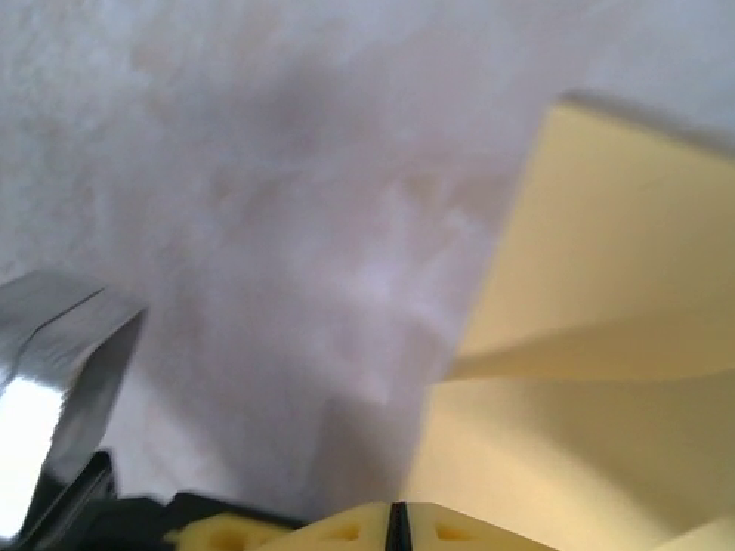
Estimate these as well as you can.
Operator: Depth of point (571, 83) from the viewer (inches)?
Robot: About 4.4 in.
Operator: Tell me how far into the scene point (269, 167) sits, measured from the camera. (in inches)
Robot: Roughly 7.5 in.
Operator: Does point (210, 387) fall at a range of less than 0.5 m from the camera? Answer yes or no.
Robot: Yes
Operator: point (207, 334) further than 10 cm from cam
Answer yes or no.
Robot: Yes
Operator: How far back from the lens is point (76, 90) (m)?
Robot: The depth is 0.323 m.
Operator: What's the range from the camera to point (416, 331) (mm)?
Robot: Approximately 144 mm.
